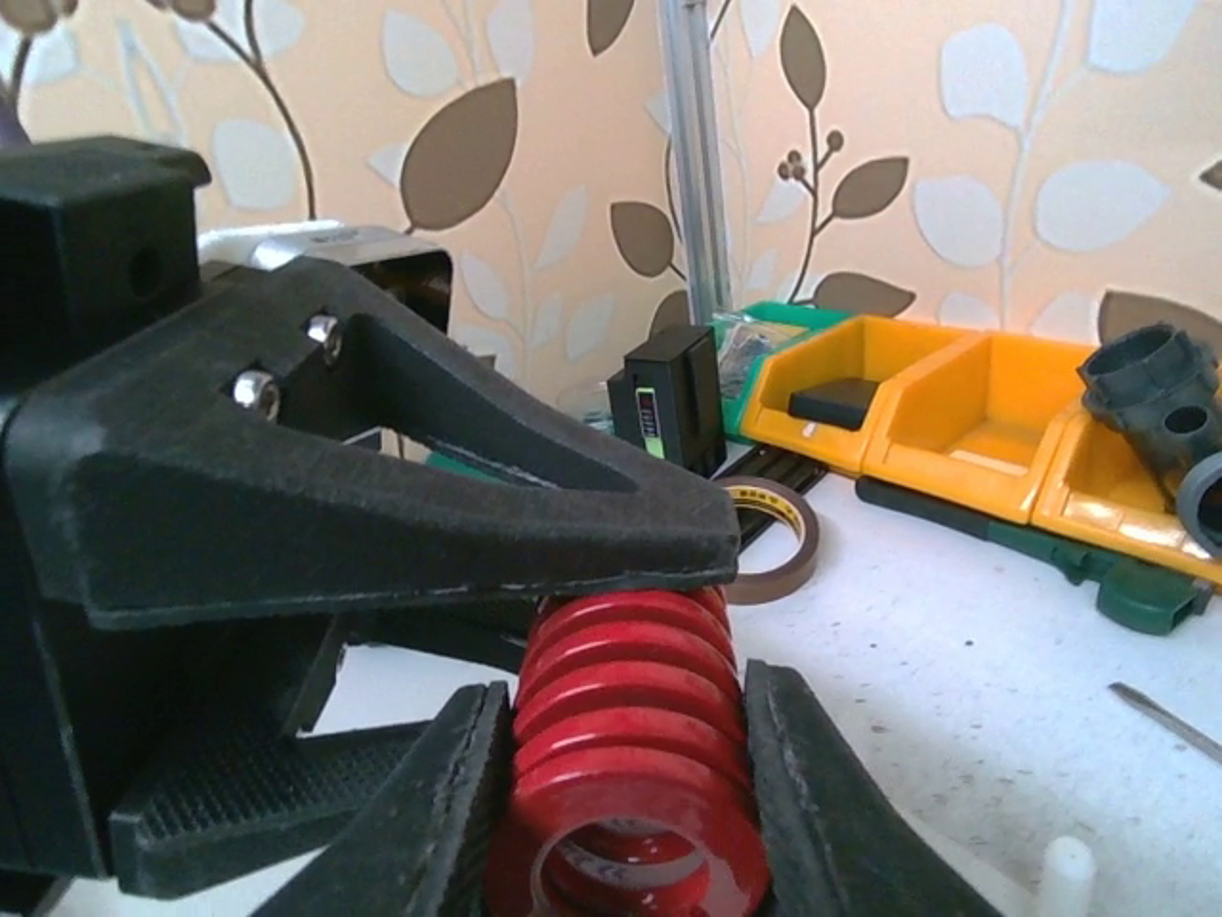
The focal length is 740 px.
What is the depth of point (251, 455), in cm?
7.4
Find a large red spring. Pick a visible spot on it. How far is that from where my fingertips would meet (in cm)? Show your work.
Where the fingertips would meet: pixel (612, 711), depth ≈ 9.6 cm
Large red spring: pixel (631, 820), depth ≈ 8.3 cm
Ahead = object depth − fingertip depth = 8.3 − 9.6 = -1.3 cm
Right of the fingertips ≈ 0.2 cm
Down from the fingertips ≈ 0.8 cm
Straight-line distance = √(ahead² + right² + down²) = √((-1.3)² + 0.2² + 0.8²) = 1.5 cm
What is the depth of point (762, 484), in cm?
52.1
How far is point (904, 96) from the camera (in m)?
0.585
